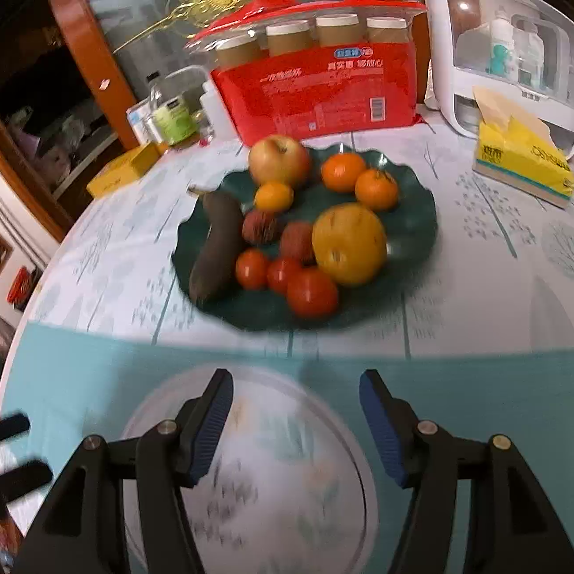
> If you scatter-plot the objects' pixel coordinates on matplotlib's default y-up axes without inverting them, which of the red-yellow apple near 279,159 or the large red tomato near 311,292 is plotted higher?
the large red tomato
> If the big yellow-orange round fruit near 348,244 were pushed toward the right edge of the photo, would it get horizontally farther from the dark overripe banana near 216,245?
yes
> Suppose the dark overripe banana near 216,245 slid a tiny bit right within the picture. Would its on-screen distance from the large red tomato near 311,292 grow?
no
